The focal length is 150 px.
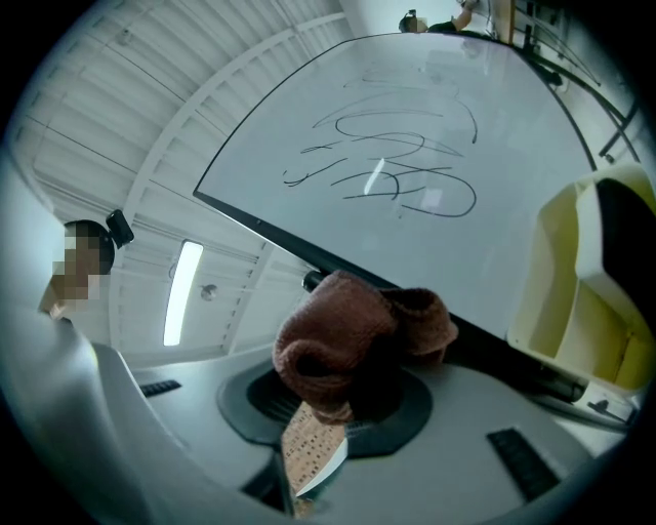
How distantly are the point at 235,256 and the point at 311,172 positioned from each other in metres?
2.044

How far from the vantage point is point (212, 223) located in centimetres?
145.3

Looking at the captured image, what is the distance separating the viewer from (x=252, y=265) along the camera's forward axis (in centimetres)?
216.2

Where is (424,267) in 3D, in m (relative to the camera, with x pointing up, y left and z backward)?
(-0.005, -0.077, -0.108)

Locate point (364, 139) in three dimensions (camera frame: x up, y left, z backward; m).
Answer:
(0.147, -0.048, -0.159)

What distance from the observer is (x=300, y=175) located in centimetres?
18.6

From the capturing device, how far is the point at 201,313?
1.696 m

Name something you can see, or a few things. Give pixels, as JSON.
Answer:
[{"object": "cloth", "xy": [336, 334]}]

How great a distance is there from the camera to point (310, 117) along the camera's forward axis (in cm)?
22.1

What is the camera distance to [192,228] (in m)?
1.289

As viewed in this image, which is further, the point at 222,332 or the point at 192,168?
the point at 222,332

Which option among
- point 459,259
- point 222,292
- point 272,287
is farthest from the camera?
point 272,287

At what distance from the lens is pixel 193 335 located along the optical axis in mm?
1664

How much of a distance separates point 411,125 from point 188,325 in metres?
2.605

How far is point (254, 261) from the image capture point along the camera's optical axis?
2.166 m

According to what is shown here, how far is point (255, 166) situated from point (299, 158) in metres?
0.104

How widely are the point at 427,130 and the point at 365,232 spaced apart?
0.494ft
